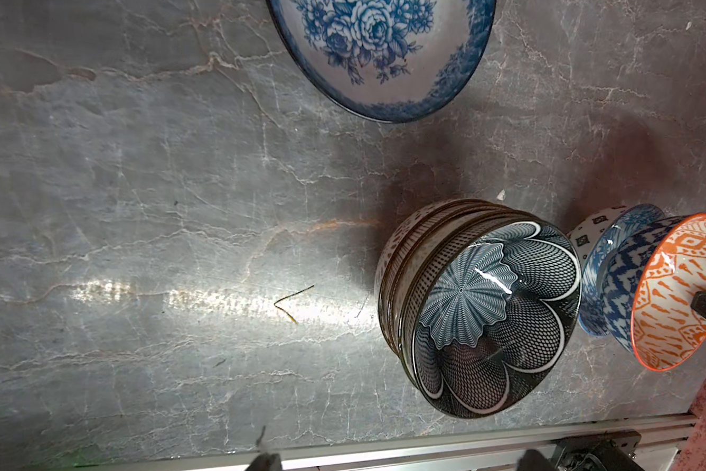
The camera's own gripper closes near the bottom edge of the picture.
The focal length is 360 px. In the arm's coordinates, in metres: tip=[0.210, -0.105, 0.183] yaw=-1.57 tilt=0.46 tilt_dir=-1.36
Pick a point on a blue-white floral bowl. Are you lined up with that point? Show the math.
Blue-white floral bowl: pixel (382, 19)
Where the gripper would land: (286, 256)
Gap right in the picture ≈ 0.069 m
Gap up in the picture ≈ 0.131 m
Picture right, in the arm's axes = (cos(yaw), sin(yaw)) = (cos(-1.57), sin(-1.57)) = (0.001, -1.000)
Picture up, in the arm's axes = (-sin(yaw), cos(yaw)) = (1.000, 0.001)
Move = gap right × picture right + gap up × picture up = 0.069 × (0.001, -1.000) + 0.131 × (1.000, 0.001) = (0.131, -0.069) m
Goal = tip + move = (0.210, -0.105) + (0.131, -0.069) = (0.341, -0.174) m
Distance to move = √(0.131² + (-0.069)²) = 0.148 m
Lined up (within 0.02 m)? 0.148 ≥ 0.02, so no
